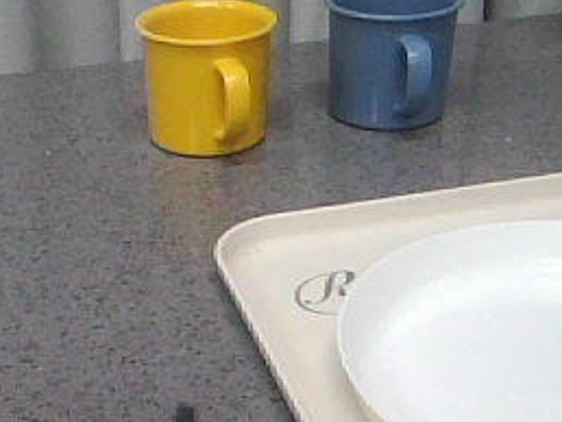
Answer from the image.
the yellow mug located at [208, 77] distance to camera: 22 in
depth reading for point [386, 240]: 20 in
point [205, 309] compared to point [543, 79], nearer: Point [205, 309]
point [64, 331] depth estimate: 17 in
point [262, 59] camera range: 23 in
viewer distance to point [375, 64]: 24 in
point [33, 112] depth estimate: 26 in
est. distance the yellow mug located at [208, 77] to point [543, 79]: 10 in
